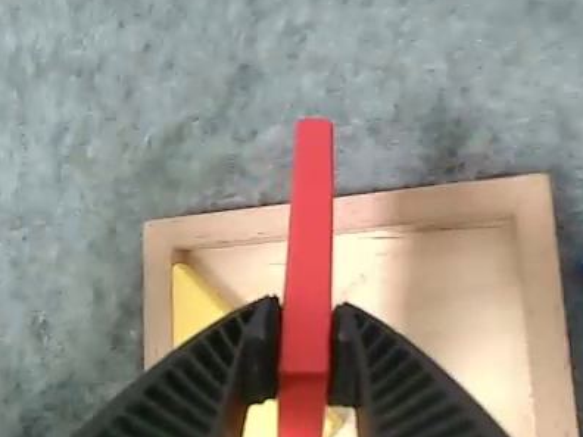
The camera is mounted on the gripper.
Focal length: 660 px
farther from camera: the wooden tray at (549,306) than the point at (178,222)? No.
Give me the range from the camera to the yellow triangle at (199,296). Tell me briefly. Estimated at 8.0 in.
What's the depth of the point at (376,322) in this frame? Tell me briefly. 4.7 in or so.
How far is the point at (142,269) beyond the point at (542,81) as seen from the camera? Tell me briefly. Around 1.6 in deeper.
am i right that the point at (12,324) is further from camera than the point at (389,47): Yes.
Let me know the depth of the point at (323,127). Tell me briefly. 5.8 in, roughly.
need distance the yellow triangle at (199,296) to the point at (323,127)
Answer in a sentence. The distance is about 3.1 in.
